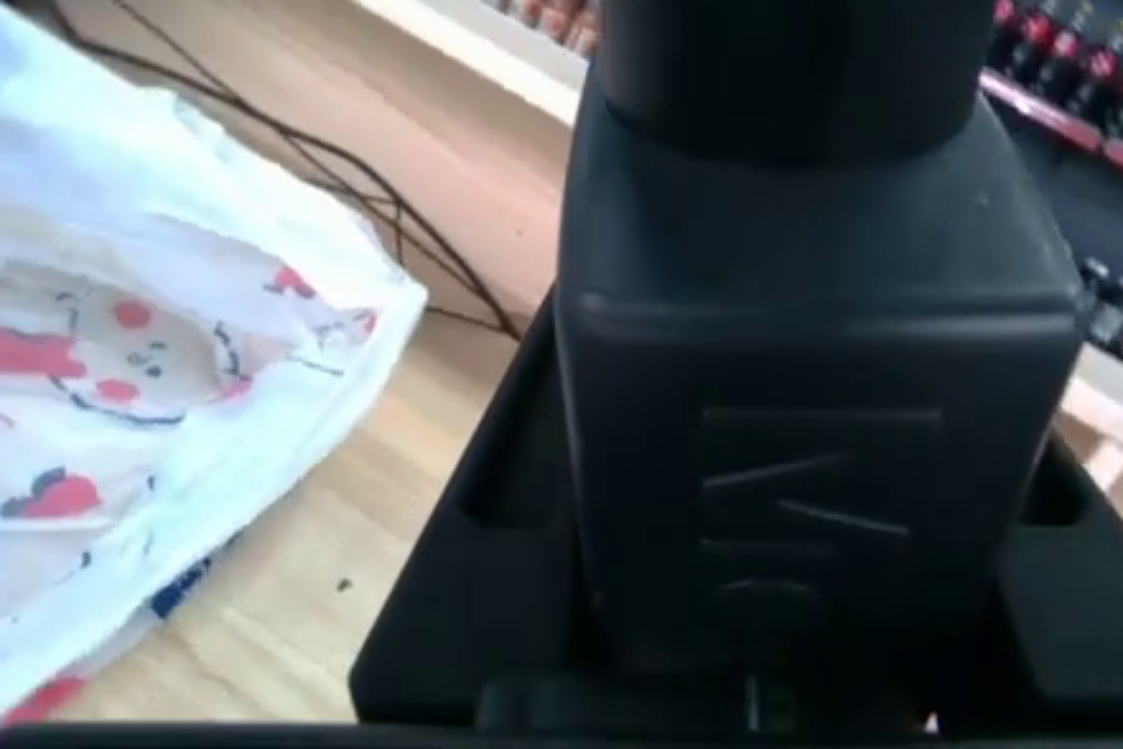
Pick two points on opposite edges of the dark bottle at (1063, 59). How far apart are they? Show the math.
Physical size ≈ 25.6 cm
Edges: (1044, 97), (1092, 7)
Apparent size = √((1092 − 1044)² + (97 − 7)²) = 102 px
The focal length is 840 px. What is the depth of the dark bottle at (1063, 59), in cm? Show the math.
Distance from the camera = focal length × physical size ÷ apparent size = 840 × 25.6 ÷ 102 = 210.8 cm
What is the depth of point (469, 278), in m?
0.601
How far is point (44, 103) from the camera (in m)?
0.349
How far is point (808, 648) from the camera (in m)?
0.076
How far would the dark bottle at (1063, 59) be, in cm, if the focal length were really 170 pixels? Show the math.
Distance from the camera = focal length × physical size ÷ apparent size = 170 × 25.6 ÷ 102 = 42.7 cm
